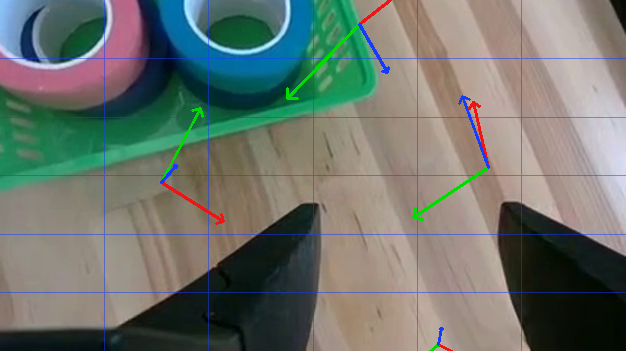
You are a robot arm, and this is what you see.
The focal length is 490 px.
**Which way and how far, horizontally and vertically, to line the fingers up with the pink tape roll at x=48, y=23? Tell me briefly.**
Just 145 millimetres to the left and 31 millimetres up.

